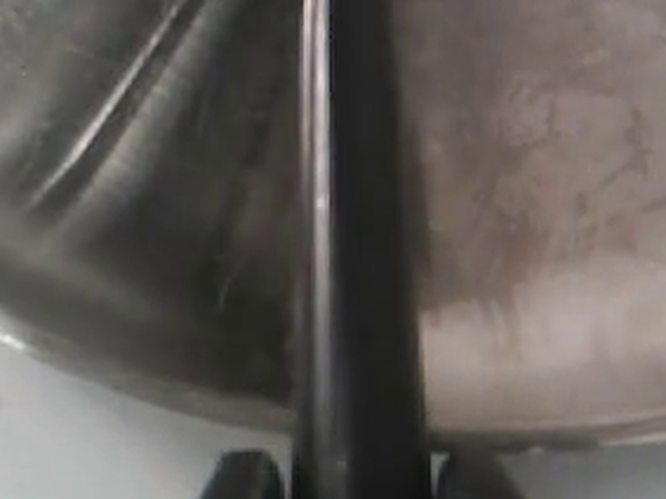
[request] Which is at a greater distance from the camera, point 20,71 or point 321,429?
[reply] Point 20,71.
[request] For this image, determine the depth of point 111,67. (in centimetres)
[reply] 17.5 cm.
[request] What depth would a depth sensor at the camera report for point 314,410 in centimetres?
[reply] 11.9 cm.
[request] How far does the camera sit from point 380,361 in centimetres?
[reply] 12.0 cm.
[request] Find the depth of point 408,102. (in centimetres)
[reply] 16.8 cm.
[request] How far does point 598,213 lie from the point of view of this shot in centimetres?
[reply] 15.8 cm.
